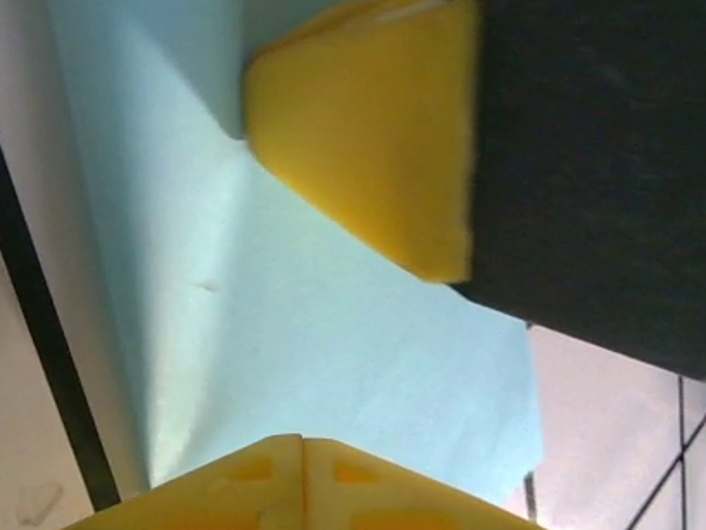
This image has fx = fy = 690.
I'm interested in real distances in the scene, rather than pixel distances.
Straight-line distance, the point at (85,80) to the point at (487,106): two inches.
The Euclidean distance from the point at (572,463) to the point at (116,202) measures six inches.
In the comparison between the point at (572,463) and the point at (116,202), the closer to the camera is the point at (116,202).
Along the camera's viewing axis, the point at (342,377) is five inches out.
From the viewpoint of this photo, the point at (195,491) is three inches away.
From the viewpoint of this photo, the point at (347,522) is three inches away.
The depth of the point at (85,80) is three inches.
